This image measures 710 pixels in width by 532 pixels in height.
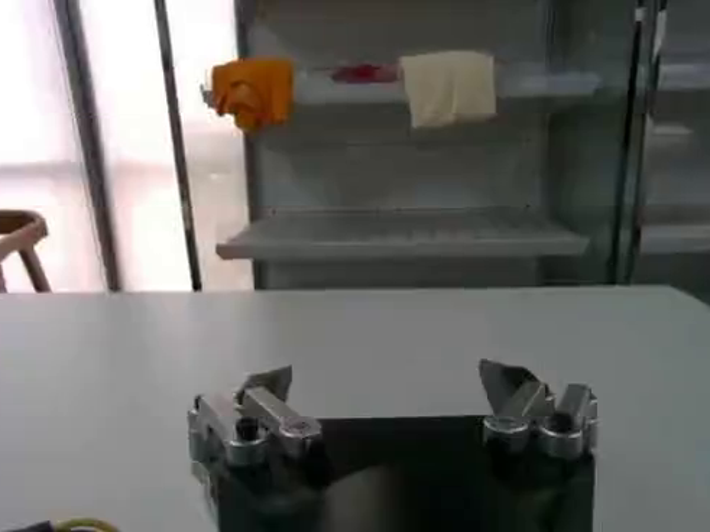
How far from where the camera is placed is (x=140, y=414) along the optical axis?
1.206ft

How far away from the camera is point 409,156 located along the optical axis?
1445 millimetres

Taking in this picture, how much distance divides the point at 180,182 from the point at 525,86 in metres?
0.794

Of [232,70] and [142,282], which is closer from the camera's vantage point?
[232,70]

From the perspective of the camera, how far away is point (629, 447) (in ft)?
0.972

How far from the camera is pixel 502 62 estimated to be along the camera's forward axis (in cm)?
137.6

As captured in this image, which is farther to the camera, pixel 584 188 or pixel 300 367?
pixel 584 188

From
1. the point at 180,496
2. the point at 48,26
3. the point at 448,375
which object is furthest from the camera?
the point at 48,26

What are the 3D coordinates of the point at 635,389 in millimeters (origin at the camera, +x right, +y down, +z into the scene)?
(219, 96, 360)

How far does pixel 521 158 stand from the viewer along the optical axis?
1409 millimetres

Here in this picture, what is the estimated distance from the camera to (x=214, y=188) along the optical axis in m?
1.727

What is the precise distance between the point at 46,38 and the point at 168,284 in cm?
96.1

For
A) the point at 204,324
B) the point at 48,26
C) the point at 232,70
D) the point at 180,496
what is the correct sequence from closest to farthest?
the point at 180,496 → the point at 204,324 → the point at 232,70 → the point at 48,26

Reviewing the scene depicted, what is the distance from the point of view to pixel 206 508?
0.882ft

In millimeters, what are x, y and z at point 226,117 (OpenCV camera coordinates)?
(-436, -503, 1657)

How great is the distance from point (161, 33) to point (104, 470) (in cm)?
94.3

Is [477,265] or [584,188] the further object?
[477,265]

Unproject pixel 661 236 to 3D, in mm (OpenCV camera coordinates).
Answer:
(715, -69, 1079)

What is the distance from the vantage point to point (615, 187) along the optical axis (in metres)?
0.999

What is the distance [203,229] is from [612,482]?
168.6 cm

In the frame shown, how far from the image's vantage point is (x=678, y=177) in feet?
4.426

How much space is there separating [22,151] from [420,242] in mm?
1639

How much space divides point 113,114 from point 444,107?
1306 millimetres
